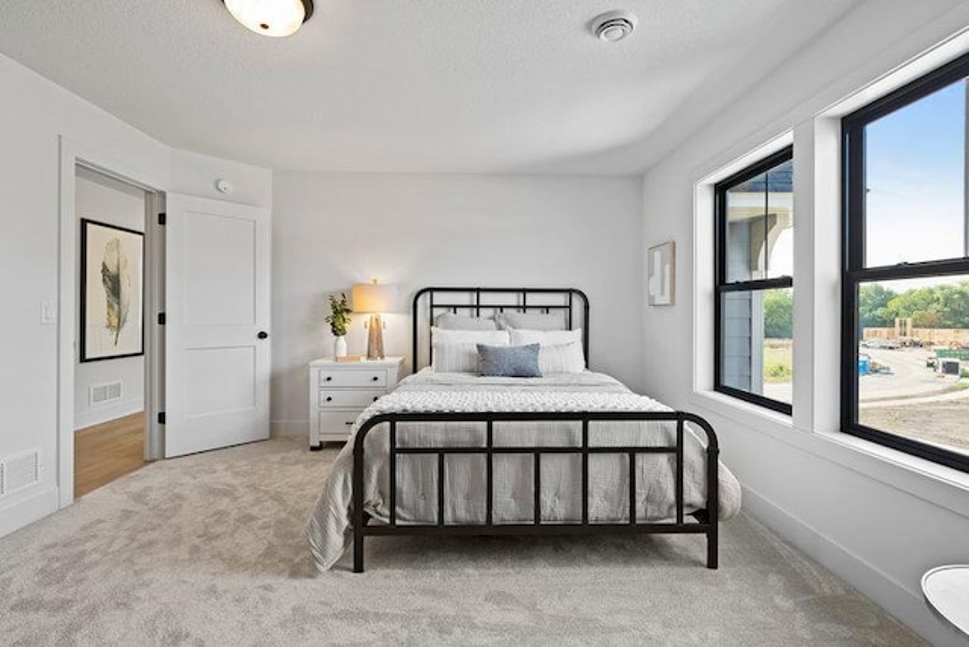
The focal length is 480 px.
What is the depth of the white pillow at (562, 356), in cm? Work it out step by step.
Edge pixels: (539, 358), (583, 358)
True span ~ 34.8 cm
Span in the image = 583 - 539 = 44 px
Distance from the camera = focal length * true span / span in the image = 480 * 34.8 / 44 = 379.6 cm
